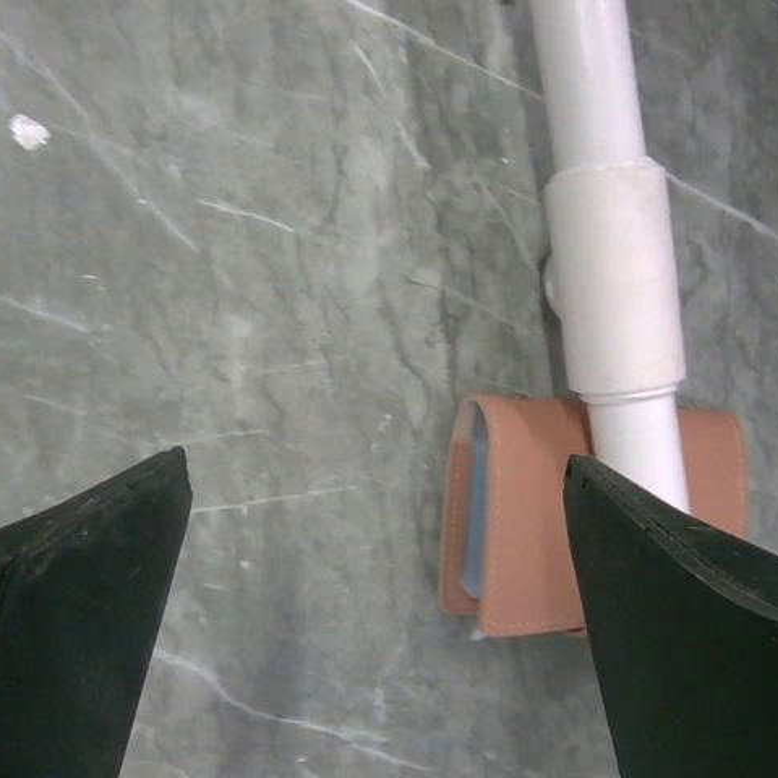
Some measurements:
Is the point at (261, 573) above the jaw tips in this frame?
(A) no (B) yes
(A) no
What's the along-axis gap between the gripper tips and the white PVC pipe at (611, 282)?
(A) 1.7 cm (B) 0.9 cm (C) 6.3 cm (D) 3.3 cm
(C) 6.3 cm
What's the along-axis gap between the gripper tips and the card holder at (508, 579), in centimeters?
1.3 cm
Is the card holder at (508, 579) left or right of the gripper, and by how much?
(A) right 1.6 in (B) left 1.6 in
(A) right 1.6 in
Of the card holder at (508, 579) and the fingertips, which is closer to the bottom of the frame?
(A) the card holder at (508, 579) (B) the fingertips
(A) the card holder at (508, 579)
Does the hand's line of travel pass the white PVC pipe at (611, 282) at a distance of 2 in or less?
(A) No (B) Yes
(A) No
